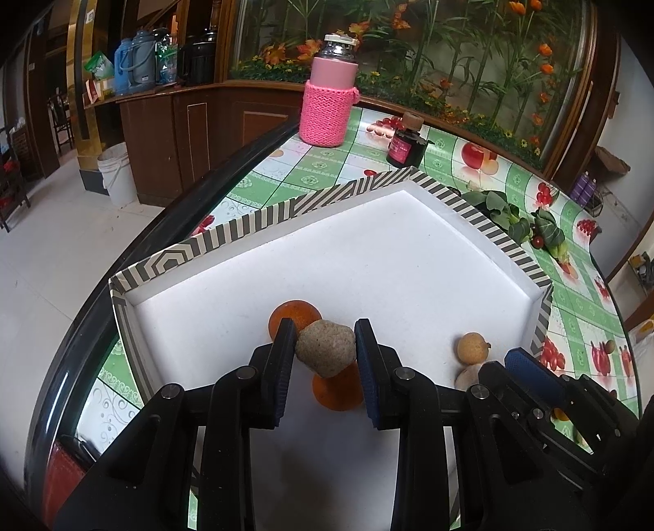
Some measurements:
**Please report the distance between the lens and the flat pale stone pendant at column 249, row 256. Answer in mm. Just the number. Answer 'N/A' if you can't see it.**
N/A

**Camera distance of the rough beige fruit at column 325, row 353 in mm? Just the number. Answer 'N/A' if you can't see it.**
108

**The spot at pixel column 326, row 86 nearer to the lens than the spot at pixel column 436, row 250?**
No.

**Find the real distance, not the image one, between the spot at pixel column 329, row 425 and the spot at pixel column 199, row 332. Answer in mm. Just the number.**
97

